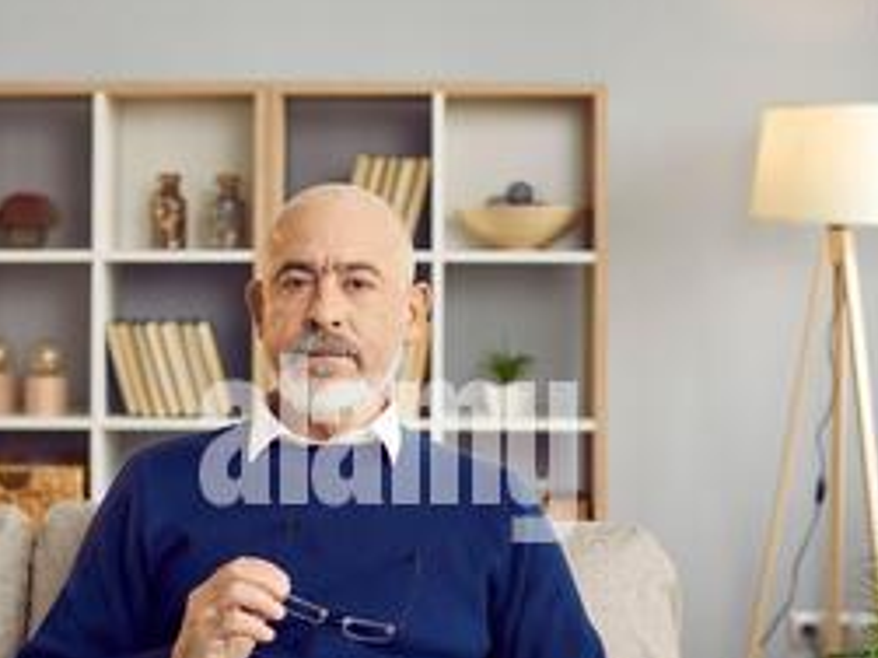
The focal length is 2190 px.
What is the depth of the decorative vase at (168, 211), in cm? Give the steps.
Edges: (168, 171), (167, 249)
Actual span ≈ 18.1 cm
Span in pixels = √((168 − 167)² + (249 − 171)²) = 78 px
Distance from the camera = focal length × actual span ÷ span in pixels = 2190 × 18.1 ÷ 78 = 508.2 cm
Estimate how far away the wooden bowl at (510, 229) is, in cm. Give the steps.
Edges: (454, 219), (578, 219)
Actual span ≈ 28.5 cm
Span in pixels = 578 − 454 = 124 px
Distance from the camera = focal length × actual span ÷ span in pixels = 2190 × 28.5 ÷ 124 = 503.3 cm
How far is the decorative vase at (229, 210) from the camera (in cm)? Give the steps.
Edges: (230, 172), (228, 248)
Actual span ≈ 17.7 cm
Span in pixels = √((230 − 228)² + (248 − 172)²) = 76 px
Distance from the camera = focal length × actual span ÷ span in pixels = 2190 × 17.7 ÷ 76 = 510.0 cm
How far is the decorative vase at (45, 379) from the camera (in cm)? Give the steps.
Edges: (45, 342), (45, 416)
Actual span ≈ 17.1 cm
Span in pixels = 416 − 342 = 74 px
Distance from the camera = focal length × actual span ÷ span in pixels = 2190 × 17.1 ÷ 74 = 506.1 cm
